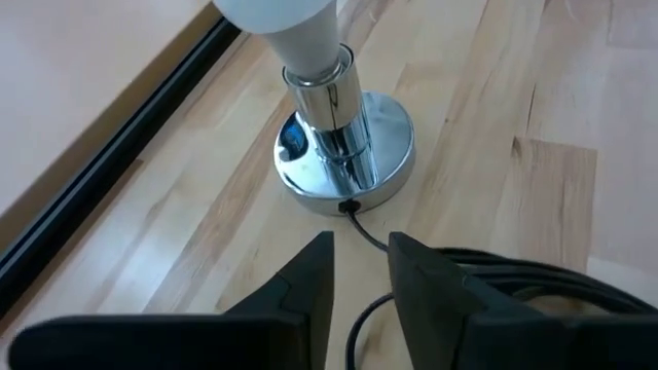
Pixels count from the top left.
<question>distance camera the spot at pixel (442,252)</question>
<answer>about 19 centimetres</answer>
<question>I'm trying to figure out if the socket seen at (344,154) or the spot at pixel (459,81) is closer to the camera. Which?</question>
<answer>the socket seen at (344,154)</answer>
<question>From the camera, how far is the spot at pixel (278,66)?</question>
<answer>about 32 centimetres</answer>
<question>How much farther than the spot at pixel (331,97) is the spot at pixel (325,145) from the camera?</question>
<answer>about 3 centimetres</answer>
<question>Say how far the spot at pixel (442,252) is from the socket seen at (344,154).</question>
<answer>about 8 centimetres</answer>
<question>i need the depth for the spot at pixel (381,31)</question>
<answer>about 31 centimetres</answer>
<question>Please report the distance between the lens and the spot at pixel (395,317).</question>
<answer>about 18 centimetres</answer>
